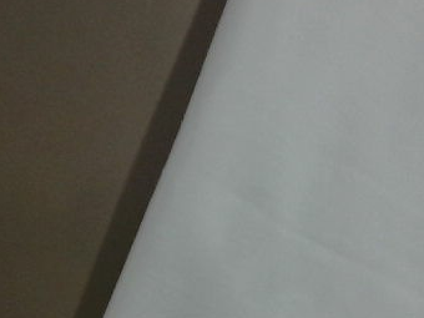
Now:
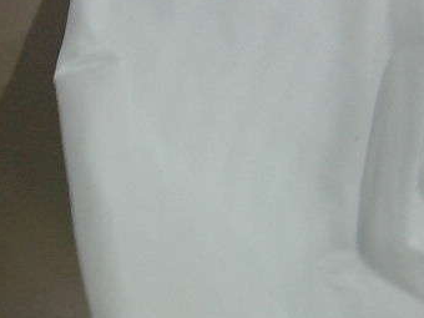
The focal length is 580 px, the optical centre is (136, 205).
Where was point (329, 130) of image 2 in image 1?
out of view
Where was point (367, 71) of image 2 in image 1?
out of view
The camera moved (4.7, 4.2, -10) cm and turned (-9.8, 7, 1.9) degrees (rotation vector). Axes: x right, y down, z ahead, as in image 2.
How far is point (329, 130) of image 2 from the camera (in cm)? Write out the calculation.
Match in image 1: out of view, so can't triangulate
Depth by eye ~ 33.0 cm
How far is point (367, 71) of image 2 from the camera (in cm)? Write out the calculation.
Match in image 1: out of view, so can't triangulate
Depth by eye ~ 34.0 cm
